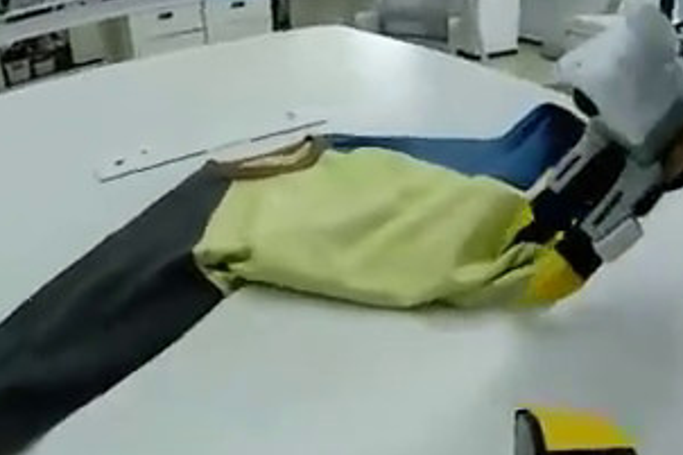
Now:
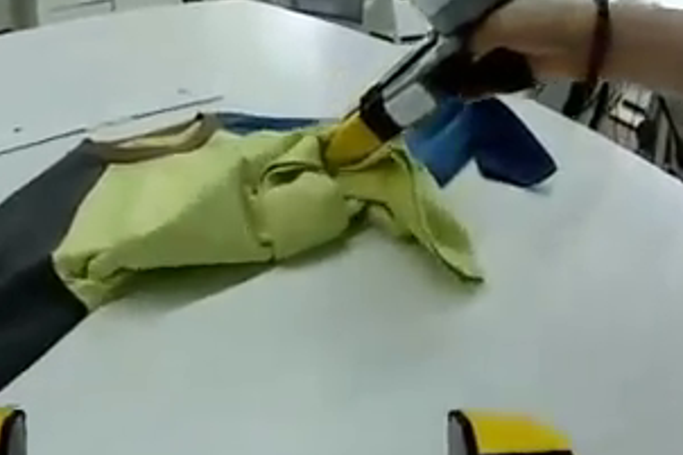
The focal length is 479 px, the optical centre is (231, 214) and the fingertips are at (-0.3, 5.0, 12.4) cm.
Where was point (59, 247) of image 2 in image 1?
[197, 248]
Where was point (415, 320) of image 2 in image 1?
[503, 320]
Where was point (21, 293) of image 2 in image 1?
[159, 289]
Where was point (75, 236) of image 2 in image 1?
[209, 240]
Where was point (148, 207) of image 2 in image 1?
[270, 217]
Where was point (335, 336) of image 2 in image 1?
[436, 331]
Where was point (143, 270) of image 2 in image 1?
[268, 271]
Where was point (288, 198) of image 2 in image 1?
[395, 213]
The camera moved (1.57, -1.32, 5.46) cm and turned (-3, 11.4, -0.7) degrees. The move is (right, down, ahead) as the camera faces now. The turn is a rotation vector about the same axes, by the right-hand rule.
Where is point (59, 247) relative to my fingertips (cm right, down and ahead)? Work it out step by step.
In image 1: (197, 248)
Lens distortion: too large to triangulate
Depth by eye ≈ 28.5 cm
Right of the camera ≈ -10.7 cm
Down from the camera ≈ 2.1 cm
From the fingertips = (right, down, depth) - fingertips = (-10.7, 2.1, 28.5) - (-0.3, 5.0, 12.4) = (-10.4, -2.9, 16.1) cm
Between the fingers? no
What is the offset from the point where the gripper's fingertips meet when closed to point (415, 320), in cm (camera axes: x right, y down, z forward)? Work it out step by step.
In image 1: (503, 320)
Lens distortion: too large to triangulate
Depth by eye ≈ 26.4 cm
Right of the camera ≈ 10.9 cm
Down from the camera ≈ 6.2 cm
From the fingertips = (right, down, depth) - fingertips = (10.9, 6.2, 26.4) - (-0.3, 5.0, 12.4) = (11.2, 1.2, 14.0) cm
Between the fingers? no
